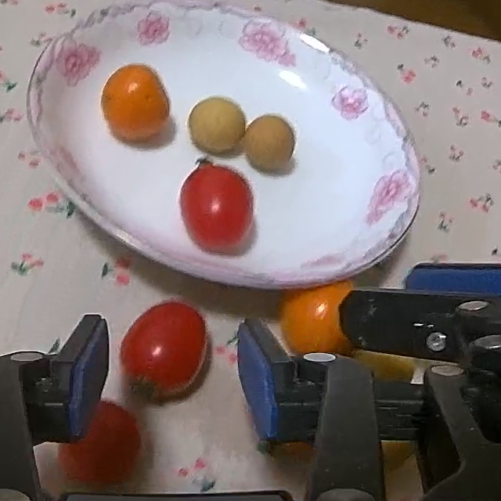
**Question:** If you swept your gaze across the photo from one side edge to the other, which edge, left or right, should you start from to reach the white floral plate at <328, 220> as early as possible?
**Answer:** right

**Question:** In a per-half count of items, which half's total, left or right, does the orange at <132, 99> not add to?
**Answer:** right

